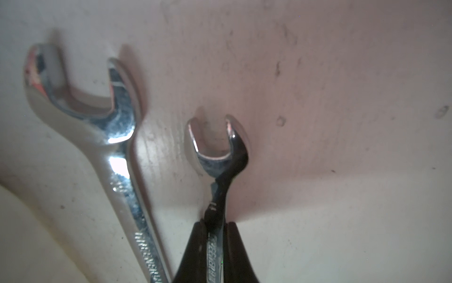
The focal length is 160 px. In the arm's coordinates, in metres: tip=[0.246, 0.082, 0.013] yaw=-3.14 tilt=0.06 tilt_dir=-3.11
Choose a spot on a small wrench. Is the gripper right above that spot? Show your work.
Small wrench: at (216, 156)
Where the gripper would land: (220, 231)
Offset right in the picture ≈ -0.002 m
Offset up in the picture ≈ 0.047 m
Picture right, in the arm's axes = (cos(yaw), sin(yaw)) = (cos(-3.14), sin(-3.14)) = (-1.000, -0.002)
Picture up, in the arm's axes = (-sin(yaw), cos(yaw)) = (0.002, -1.000)
Move = offset right × picture right + offset up × picture up = -0.002 × (-1.000, -0.002) + 0.047 × (0.002, -1.000) = (0.002, -0.047) m
Goal = tip + move = (0.246, 0.082) + (0.002, -0.047) = (0.248, 0.035) m
Distance to move = √(0.002² + (-0.047)²) = 0.047 m
Lined up (within 0.02 m)? 0.047 ≥ 0.02, so no
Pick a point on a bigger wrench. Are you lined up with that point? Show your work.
Bigger wrench: at (114, 137)
Where the gripper would land: (220, 231)
Offset right in the picture ≈ -0.045 m
Offset up in the picture ≈ 0.059 m
Picture right, in the arm's axes = (cos(yaw), sin(yaw)) = (cos(-3.14), sin(-3.14)) = (-1.000, -0.002)
Picture up, in the arm's axes = (-sin(yaw), cos(yaw)) = (0.002, -1.000)
Move = offset right × picture right + offset up × picture up = -0.045 × (-1.000, -0.002) + 0.059 × (0.002, -1.000) = (0.045, -0.059) m
Goal = tip + move = (0.246, 0.082) + (0.045, -0.059) = (0.291, 0.023) m
Distance to move = √(0.045² + (-0.059)²) = 0.074 m
Lined up (within 0.02 m)? 0.074 ≥ 0.02, so no
